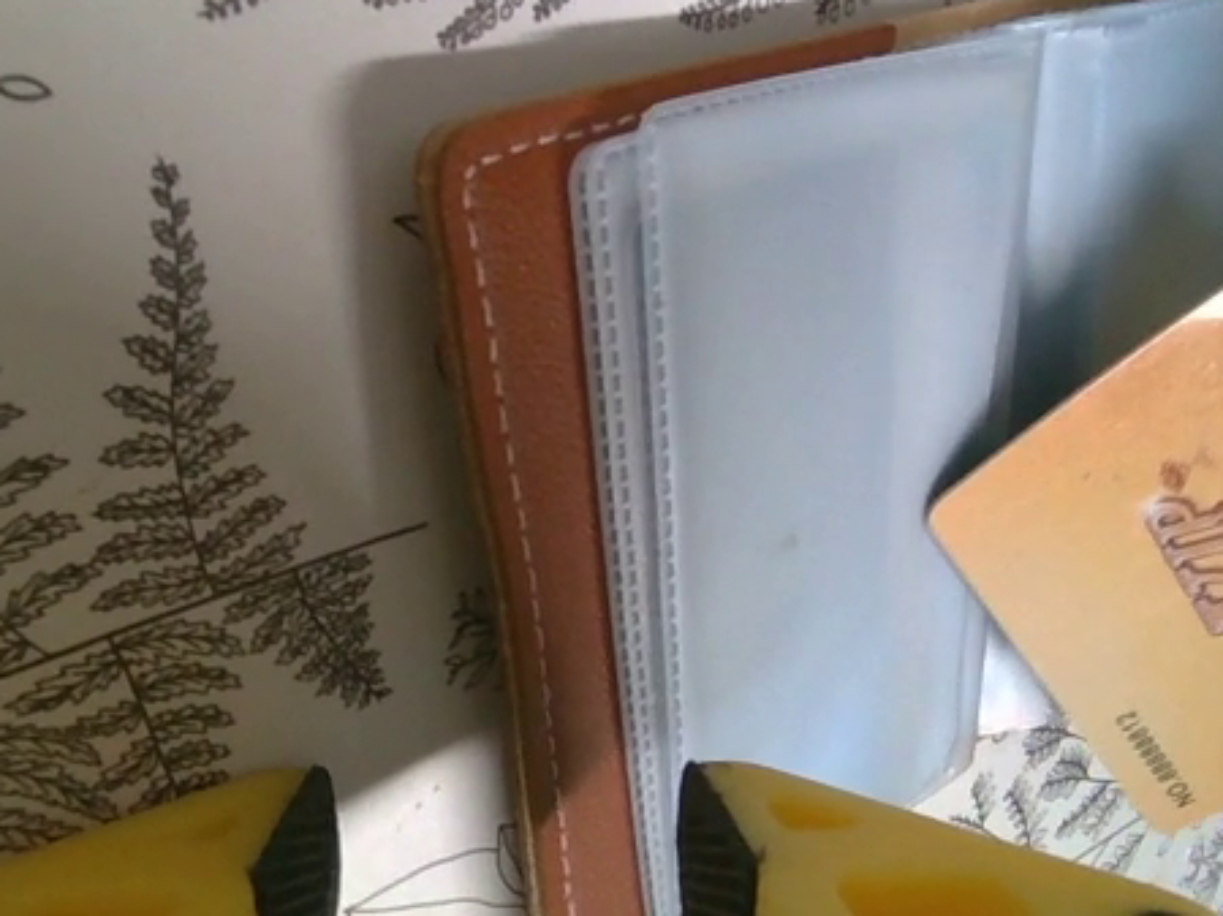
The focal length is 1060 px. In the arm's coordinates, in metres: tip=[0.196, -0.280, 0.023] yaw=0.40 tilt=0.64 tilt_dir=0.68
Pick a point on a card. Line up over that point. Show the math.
Card: pixel (1172, 569)
Spot straight below the gripper: (445, 758)
Offset right in the image: about 0.094 m
Offset up in the image: about 0.002 m
Image right, in the arm's axes = (cos(yaw), sin(yaw)) = (cos(0.40), sin(0.40)) = (0.921, 0.389)
Image up, in the arm's axes = (-sin(yaw), cos(yaw)) = (-0.389, 0.921)
Move = offset right * image right + offset up * image up = 0.094 * (0.921, 0.389) + 0.002 * (-0.389, 0.921) = (0.086, 0.038) m
Target = tip + move = (0.196, -0.280) + (0.086, 0.038) = (0.282, -0.242) m
Distance to move = sqrt(0.086^2 + 0.038^2) = 0.094 m
Lined up before moving (within 0.02 m)? 0.094 >= 0.02, so no
